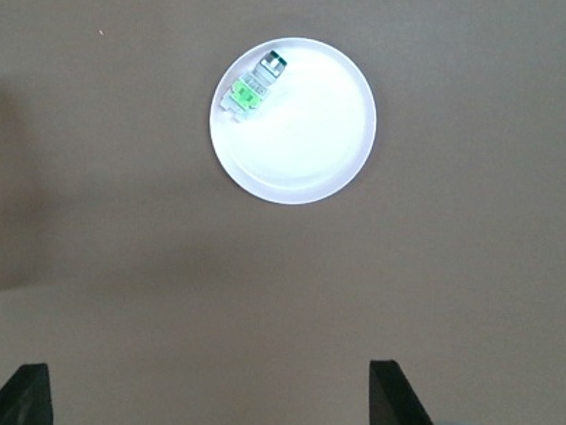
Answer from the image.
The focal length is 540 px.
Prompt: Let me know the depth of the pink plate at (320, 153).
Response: approximately 615 millimetres

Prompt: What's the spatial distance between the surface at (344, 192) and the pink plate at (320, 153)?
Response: approximately 54 millimetres

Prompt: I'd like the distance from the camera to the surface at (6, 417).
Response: approximately 121 millimetres

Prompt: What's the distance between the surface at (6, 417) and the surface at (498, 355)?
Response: approximately 649 millimetres

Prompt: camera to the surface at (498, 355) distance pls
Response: approximately 673 millimetres

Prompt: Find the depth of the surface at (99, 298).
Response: approximately 651 millimetres

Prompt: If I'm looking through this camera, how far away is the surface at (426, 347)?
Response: approximately 669 millimetres

